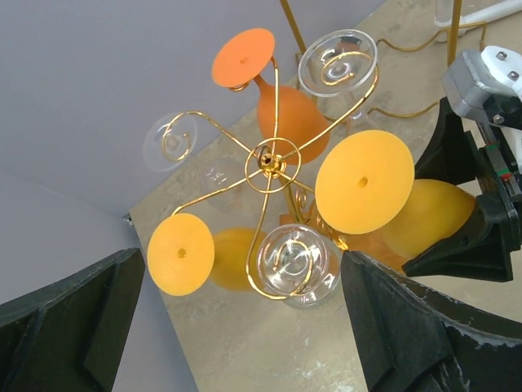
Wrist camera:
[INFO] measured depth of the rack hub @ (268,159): 33.5 cm
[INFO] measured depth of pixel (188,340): 65.7 cm
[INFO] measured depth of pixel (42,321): 7.7 cm
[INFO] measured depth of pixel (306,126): 40.7 cm
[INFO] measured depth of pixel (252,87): 74.5 cm
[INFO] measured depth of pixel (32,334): 7.3 cm
